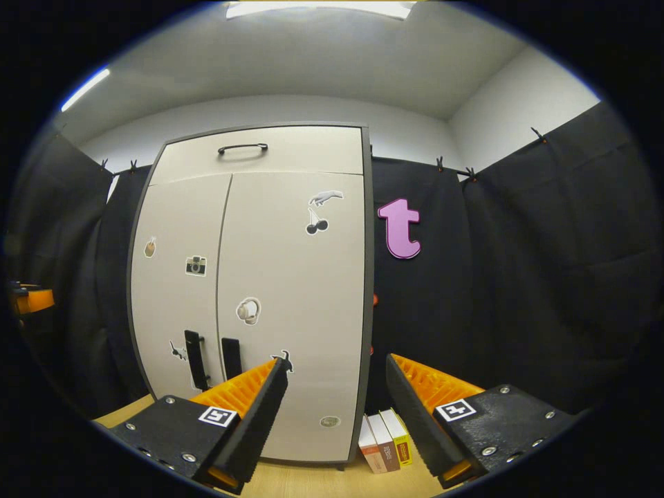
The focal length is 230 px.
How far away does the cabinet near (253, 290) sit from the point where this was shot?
~0.341 meters
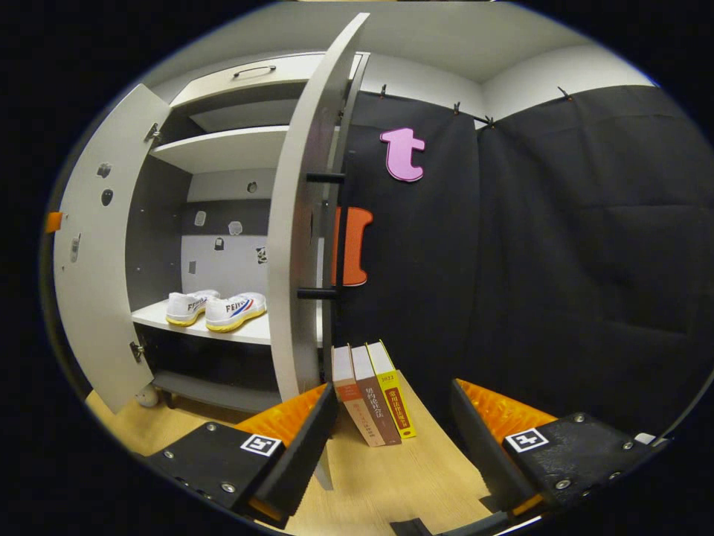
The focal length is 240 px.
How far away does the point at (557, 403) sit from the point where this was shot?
~0.417 meters
